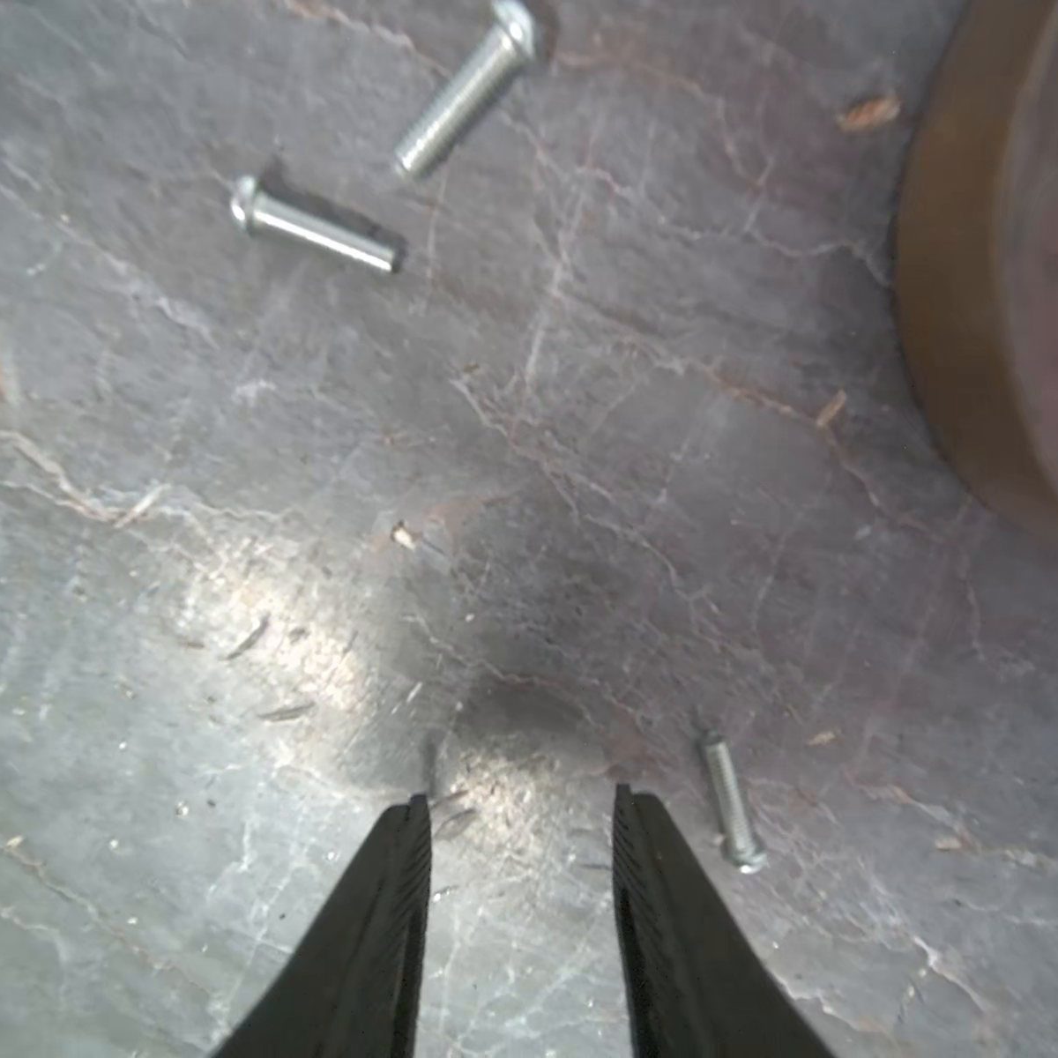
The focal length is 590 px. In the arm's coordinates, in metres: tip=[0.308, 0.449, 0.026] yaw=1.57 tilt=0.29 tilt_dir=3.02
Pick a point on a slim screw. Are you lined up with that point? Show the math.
Slim screw: pixel (261, 211)
Going straight down, the gripper lands at: (523, 804)
Offset right in the picture: about -0.036 m
Offset up in the picture: about 0.090 m
Picture right, in the arm's axes = (cos(yaw), sin(yaw)) = (cos(1.57), sin(1.57)) = (0.001, 1.000)
Picture up, in the arm's axes = (-sin(yaw), cos(yaw)) = (-1.000, 0.001)
Move = offset right * picture right + offset up * picture up = -0.036 * (0.001, 1.000) + 0.090 * (-1.000, 0.001) = (-0.090, -0.036) m
New position = tip + move = (0.308, 0.449) + (-0.090, -0.036) = (0.218, 0.413) m
Length of the move = sqrt((-0.090)^2 + (-0.036)^2) = 0.097 m
Lined up (within 0.02 m)? 0.097 >= 0.02, so no
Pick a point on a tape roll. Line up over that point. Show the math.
Tape roll: pixel (1042, 446)
Going straight down, the gripper lands at: (523, 804)
Offset right in the picture: about 0.067 m
Offset up in the picture: about 0.061 m
Picture right, in the arm's axes = (cos(yaw), sin(yaw)) = (cos(1.57), sin(1.57)) = (0.001, 1.000)
Picture up, in the arm's axes = (-sin(yaw), cos(yaw)) = (-1.000, 0.001)
Move = offset right * picture right + offset up * picture up = 0.067 * (0.001, 1.000) + 0.061 * (-1.000, 0.001) = (-0.061, 0.067) m
New position = tip + move = (0.308, 0.449) + (-0.061, 0.067) = (0.247, 0.516) m
Length of the move = sqrt((-0.061)^2 + 0.067^2) = 0.091 m
Lined up before moving (within 0.02 m)? 0.091 >= 0.02, so no
